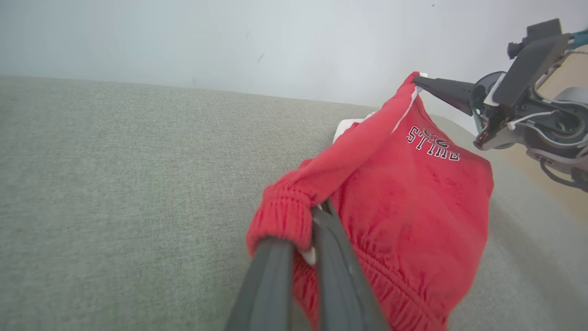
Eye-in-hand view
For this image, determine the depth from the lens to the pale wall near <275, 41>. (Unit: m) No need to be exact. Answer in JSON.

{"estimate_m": 0.44}

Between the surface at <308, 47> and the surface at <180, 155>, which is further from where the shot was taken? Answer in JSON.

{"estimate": "surface at <308, 47>"}

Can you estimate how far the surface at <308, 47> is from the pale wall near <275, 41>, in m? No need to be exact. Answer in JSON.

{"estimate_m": 0.08}

